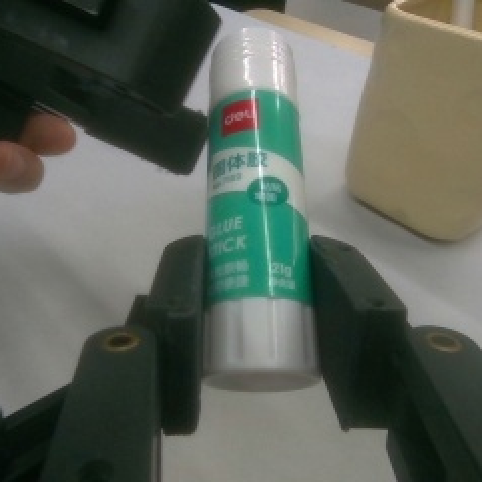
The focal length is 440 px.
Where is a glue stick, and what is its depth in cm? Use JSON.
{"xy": [258, 332], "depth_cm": 7.2}
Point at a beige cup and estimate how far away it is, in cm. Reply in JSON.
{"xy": [464, 89], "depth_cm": 19.2}
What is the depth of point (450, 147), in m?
0.209
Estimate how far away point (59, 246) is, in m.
0.247
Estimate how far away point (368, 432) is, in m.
0.173
